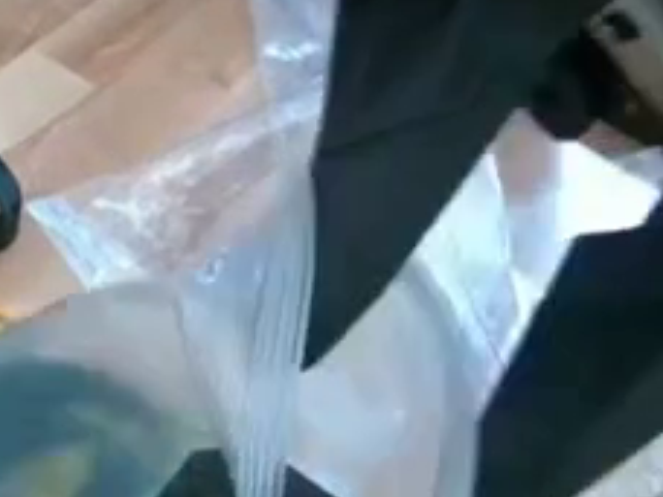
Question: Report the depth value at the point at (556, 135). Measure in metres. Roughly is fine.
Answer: 0.19 m, roughly.

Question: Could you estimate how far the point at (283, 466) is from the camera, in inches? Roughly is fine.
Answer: Depth: 4 in.

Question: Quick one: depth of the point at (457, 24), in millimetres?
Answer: 144 mm or so.

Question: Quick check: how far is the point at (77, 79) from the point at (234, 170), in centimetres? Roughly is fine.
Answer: Looks like 9 cm.

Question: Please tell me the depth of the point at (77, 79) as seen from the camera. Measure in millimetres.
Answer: Estimated at 462 mm.

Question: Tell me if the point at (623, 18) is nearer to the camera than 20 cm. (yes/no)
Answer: Yes

